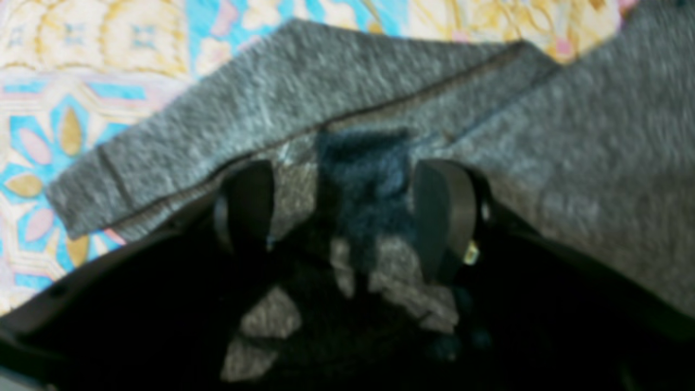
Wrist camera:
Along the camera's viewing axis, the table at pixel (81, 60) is 0.116 metres out.
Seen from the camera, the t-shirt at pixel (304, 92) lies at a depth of 0.116 metres.
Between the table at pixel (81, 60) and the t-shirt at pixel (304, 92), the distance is 0.091 metres.
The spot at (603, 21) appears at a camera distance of 0.115 metres.
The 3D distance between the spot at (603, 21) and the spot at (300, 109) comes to 0.125 metres.
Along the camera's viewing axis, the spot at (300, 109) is 0.115 metres out.
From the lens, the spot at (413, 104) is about 0.117 metres away.
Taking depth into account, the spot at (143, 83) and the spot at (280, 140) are 0.060 metres apart.
